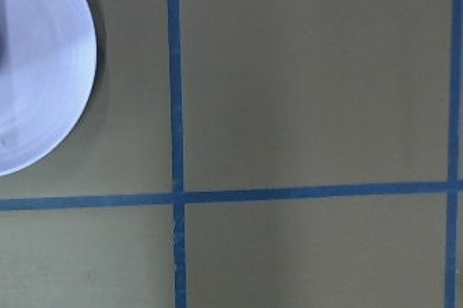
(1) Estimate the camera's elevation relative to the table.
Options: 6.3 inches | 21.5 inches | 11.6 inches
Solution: 21.5 inches
